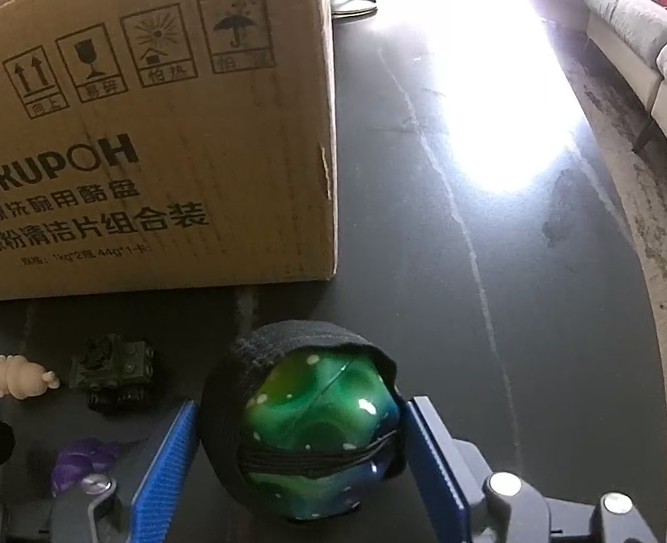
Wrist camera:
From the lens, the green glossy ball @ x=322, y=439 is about 10 centimeters away.
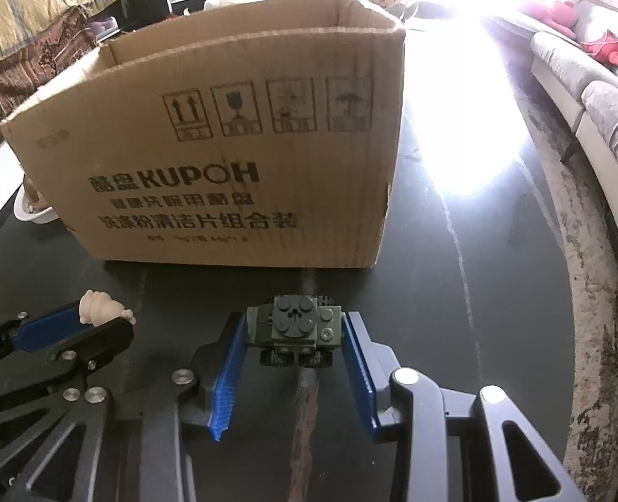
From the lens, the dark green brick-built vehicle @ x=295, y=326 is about 11 centimeters away.
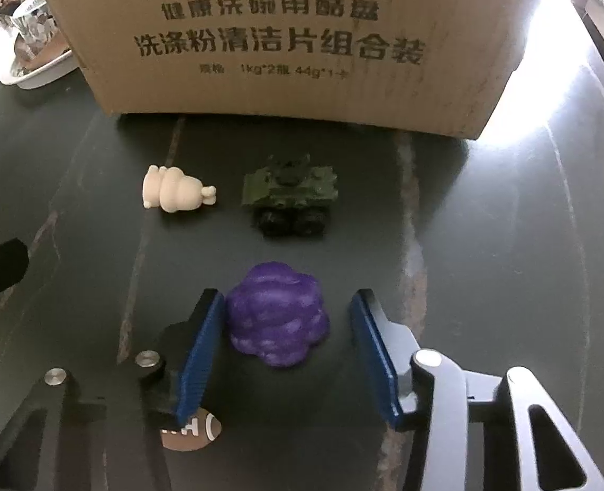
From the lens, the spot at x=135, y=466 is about 4 centimeters away.
